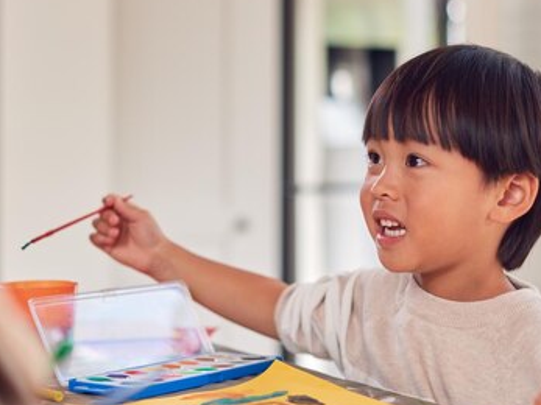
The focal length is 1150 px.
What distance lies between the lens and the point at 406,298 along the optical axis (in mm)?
1394

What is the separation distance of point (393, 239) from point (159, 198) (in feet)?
6.64

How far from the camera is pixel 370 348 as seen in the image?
1.38m

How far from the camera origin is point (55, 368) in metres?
1.11

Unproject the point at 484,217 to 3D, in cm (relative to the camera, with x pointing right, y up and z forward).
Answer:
(27, -2, 144)

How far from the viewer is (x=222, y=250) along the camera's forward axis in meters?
3.46

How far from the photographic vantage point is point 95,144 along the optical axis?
316 centimetres

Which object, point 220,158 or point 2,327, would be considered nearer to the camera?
point 2,327

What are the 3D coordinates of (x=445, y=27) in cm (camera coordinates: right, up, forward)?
(58, 58, 384)

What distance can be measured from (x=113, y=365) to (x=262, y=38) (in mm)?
2492

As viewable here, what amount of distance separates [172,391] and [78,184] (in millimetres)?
2131

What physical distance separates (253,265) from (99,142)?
0.64 metres

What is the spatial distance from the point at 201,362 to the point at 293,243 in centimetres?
241

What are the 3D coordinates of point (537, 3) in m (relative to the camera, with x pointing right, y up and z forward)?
(0.88, 0.66, 3.83)

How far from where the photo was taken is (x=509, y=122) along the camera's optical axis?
1.39 metres

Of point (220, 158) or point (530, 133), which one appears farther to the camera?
point (220, 158)

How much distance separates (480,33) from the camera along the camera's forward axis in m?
3.79

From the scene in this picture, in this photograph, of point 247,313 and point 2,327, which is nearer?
point 2,327

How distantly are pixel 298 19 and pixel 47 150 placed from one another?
3.14 ft

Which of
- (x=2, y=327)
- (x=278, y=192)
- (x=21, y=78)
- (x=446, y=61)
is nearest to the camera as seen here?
(x=2, y=327)

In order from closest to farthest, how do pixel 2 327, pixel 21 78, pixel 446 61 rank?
1. pixel 2 327
2. pixel 446 61
3. pixel 21 78

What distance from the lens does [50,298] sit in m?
1.14

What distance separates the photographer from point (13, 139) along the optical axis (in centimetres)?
301
